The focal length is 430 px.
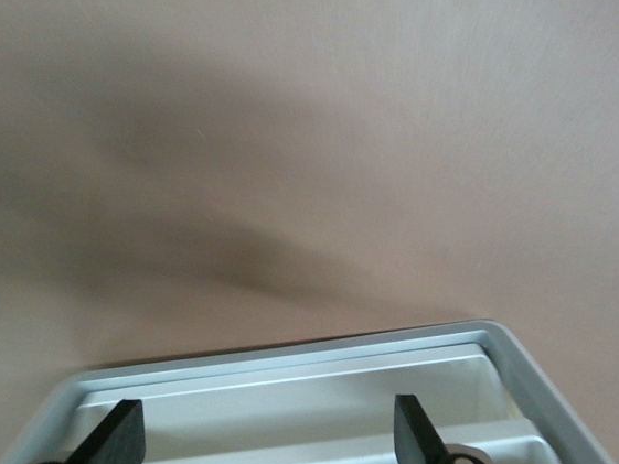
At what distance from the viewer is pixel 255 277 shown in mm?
250

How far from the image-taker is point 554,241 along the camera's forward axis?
9.54 inches

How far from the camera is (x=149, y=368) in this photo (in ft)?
0.86

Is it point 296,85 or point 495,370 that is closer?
point 296,85

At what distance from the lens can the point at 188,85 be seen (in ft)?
0.69

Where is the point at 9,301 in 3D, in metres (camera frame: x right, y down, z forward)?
(-0.187, 0.043, 0.258)

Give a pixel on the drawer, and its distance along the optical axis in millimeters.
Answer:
(274, 363), 254 millimeters

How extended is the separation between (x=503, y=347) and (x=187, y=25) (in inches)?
8.99

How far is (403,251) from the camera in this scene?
0.802 ft

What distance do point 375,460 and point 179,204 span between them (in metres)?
0.16

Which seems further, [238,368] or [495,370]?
[238,368]

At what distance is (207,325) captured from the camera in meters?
0.26

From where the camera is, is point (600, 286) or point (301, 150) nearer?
point (301, 150)

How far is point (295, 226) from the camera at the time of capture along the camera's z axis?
23.8cm

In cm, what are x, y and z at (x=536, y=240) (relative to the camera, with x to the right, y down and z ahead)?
(12.7, 0.5, 24.2)

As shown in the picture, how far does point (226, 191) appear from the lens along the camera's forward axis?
23.0 centimetres

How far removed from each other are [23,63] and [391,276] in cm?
22.0

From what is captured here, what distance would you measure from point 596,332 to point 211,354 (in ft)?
0.80
